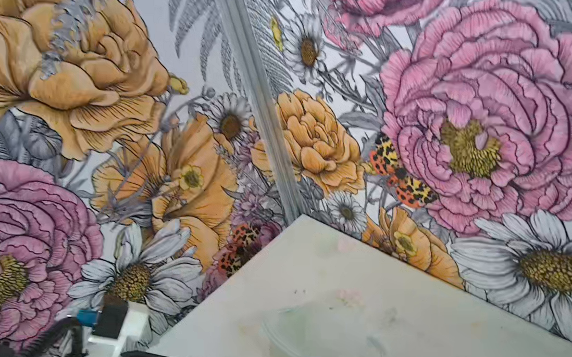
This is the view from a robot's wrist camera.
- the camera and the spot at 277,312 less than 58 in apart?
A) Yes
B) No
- A) Yes
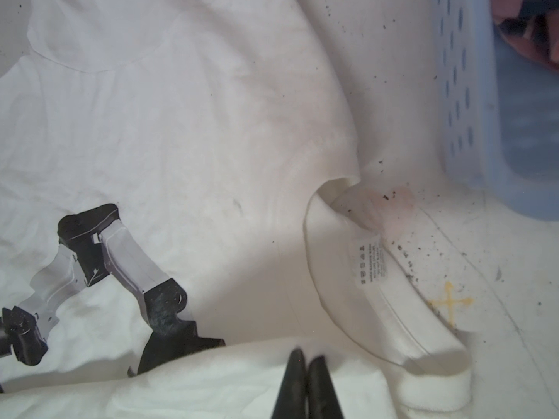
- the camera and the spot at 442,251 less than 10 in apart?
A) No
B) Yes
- B) Yes
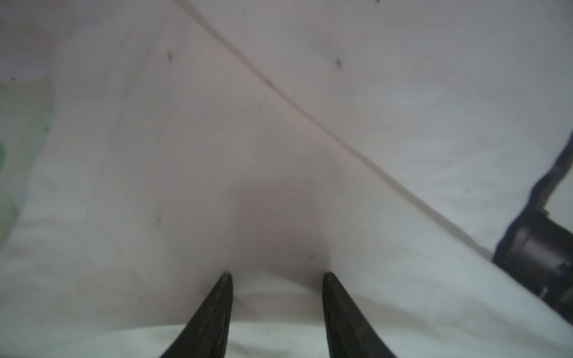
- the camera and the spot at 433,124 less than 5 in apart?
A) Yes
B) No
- A) Yes
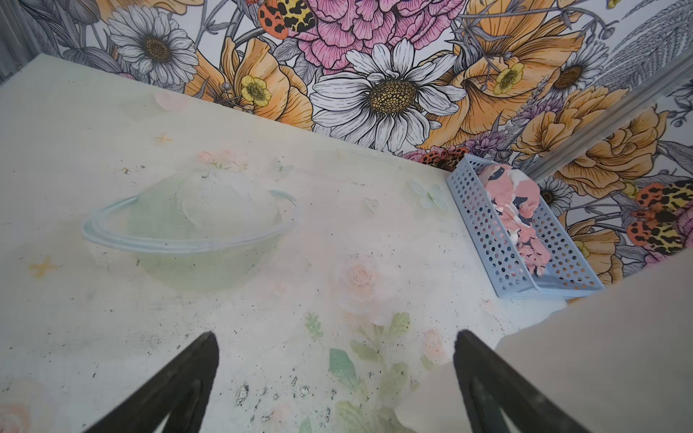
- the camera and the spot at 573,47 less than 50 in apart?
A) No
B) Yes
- B) Yes
